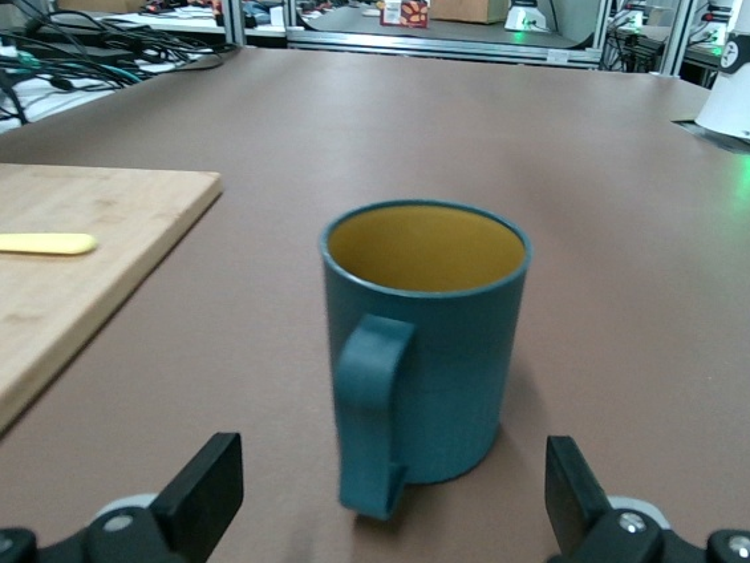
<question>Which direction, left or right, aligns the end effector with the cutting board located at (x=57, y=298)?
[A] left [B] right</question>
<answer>[A]</answer>
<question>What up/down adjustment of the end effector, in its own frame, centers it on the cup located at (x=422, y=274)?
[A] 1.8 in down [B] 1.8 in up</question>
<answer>[B]</answer>
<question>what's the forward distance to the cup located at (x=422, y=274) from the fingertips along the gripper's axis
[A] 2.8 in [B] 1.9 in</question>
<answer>[A]</answer>
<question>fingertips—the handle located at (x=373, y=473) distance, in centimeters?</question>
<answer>1.4 cm.</answer>
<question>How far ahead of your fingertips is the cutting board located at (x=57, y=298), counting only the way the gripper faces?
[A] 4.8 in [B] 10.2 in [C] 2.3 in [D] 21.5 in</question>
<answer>[A]</answer>
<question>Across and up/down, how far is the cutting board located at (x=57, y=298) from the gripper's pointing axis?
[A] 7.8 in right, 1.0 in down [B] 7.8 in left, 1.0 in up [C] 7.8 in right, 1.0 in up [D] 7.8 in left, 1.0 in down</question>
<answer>[B]</answer>
